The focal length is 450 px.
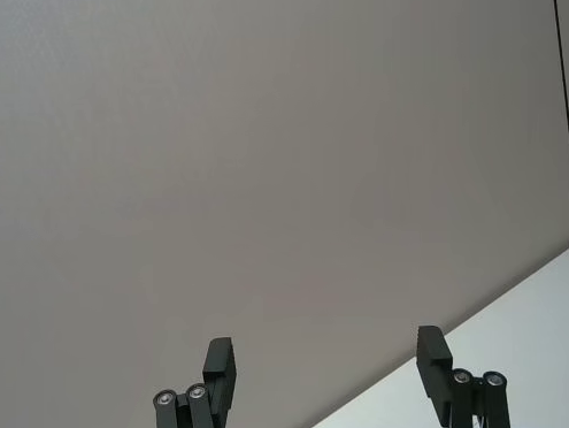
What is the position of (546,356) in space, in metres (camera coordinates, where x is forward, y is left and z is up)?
(0.361, -0.213, -0.116)

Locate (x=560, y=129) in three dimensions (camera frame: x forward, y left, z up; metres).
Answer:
(0.514, -0.323, 0.099)

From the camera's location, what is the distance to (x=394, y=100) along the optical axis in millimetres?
378

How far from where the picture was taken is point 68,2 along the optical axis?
0.258 m

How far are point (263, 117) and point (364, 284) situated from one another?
0.178 metres

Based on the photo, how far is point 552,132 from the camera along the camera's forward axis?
50.8 centimetres

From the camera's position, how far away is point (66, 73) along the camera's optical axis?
0.261m

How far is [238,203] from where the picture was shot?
324mm

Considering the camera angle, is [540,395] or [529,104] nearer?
[540,395]

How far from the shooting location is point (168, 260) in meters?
0.307

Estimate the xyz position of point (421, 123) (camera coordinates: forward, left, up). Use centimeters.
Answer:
(40.0, -12.3, 8.1)

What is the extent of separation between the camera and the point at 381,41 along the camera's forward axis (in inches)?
14.11

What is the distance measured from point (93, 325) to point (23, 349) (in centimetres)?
4.0

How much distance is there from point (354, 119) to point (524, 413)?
0.252m

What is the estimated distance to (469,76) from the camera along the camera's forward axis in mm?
419

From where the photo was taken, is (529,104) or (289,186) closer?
(289,186)

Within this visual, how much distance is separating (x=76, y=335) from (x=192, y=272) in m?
0.081

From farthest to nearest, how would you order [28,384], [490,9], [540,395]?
[490,9], [540,395], [28,384]

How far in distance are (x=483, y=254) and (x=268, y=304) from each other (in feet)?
0.871

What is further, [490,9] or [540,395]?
[490,9]

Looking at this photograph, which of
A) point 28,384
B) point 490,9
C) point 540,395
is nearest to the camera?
point 28,384

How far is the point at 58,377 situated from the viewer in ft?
0.942

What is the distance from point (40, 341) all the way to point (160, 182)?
0.392 feet
